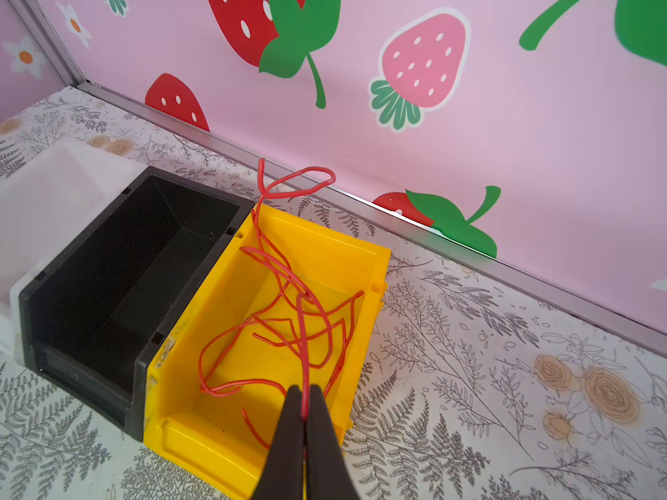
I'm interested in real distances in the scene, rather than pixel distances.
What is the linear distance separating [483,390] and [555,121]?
8.07 inches

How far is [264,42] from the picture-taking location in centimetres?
28.8

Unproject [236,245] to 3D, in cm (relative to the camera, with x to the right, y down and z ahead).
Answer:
(-7.7, -0.3, 21.3)

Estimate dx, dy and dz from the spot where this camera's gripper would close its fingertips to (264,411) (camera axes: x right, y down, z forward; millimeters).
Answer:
(-46, 74, 129)

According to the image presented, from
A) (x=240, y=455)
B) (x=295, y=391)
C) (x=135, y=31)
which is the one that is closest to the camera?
(x=295, y=391)

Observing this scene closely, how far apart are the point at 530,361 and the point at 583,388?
39mm

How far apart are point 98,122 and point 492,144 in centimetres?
55.2

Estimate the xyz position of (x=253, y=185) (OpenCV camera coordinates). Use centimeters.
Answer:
(-10.7, -8.0, 35.7)

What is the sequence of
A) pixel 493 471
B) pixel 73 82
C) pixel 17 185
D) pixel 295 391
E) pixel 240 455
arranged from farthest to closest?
pixel 73 82 > pixel 17 185 > pixel 493 471 > pixel 240 455 > pixel 295 391

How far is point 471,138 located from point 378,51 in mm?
109

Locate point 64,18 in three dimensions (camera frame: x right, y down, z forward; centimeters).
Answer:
(-44.6, -36.0, 41.0)

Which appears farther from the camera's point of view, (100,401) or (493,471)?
(493,471)

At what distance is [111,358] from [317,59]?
329 millimetres

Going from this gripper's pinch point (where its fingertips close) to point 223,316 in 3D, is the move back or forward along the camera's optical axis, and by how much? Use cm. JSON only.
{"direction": "forward", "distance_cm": 12.5}

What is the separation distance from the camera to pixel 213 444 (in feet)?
0.58

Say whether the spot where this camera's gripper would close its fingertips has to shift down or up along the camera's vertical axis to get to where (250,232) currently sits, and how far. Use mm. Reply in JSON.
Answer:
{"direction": "up", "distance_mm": 62}

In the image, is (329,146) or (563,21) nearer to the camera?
(563,21)

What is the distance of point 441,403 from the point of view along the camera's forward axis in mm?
242

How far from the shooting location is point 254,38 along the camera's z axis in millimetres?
290

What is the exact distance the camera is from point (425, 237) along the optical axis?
0.35 metres

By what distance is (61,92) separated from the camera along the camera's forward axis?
0.45m

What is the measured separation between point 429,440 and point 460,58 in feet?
0.91

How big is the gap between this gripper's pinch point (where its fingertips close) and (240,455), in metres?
0.12

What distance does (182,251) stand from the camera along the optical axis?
29.6 cm

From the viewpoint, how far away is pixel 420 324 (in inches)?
10.86

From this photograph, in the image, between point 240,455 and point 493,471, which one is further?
point 493,471

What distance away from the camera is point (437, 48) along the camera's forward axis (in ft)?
0.74
